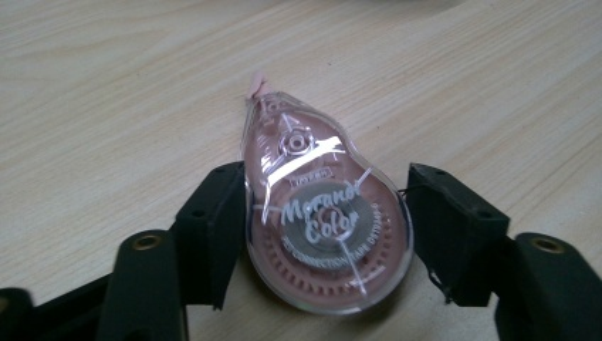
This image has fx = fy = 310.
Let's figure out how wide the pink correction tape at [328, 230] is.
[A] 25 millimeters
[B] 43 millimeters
B
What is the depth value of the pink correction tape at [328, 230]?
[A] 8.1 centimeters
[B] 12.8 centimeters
A
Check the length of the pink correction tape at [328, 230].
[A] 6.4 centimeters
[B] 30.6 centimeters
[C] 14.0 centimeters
A
